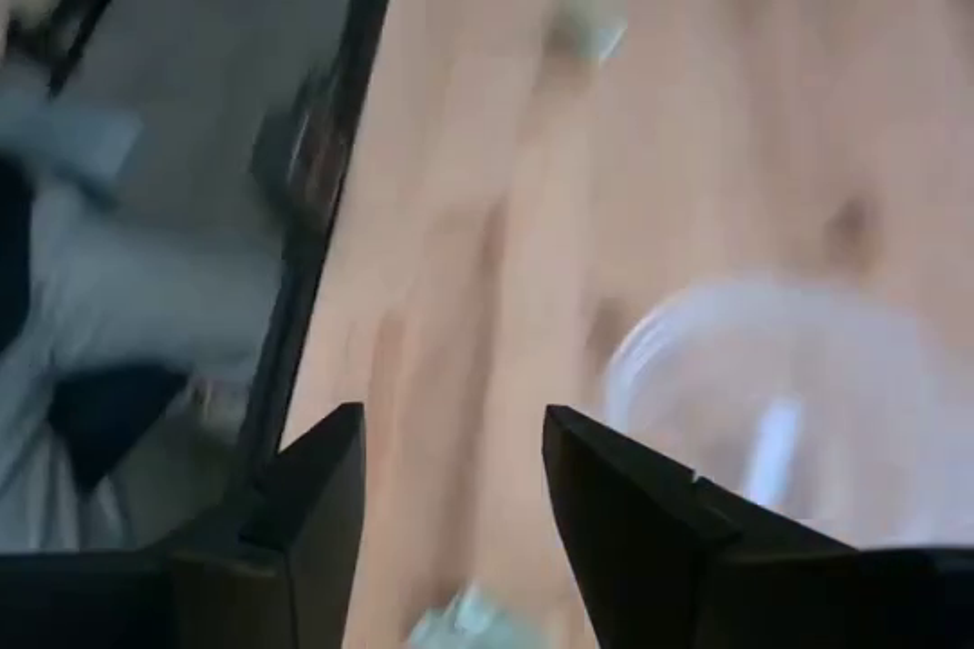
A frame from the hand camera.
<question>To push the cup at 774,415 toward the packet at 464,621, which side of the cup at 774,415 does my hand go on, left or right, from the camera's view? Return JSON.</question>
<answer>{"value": "right"}</answer>
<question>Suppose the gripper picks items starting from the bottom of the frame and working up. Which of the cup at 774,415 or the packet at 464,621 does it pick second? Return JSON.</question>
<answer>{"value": "the cup"}</answer>
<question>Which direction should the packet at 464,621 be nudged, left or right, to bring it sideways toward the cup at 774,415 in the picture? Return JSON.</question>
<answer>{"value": "right"}</answer>
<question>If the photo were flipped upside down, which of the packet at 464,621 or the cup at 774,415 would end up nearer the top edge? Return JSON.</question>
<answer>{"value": "the packet"}</answer>
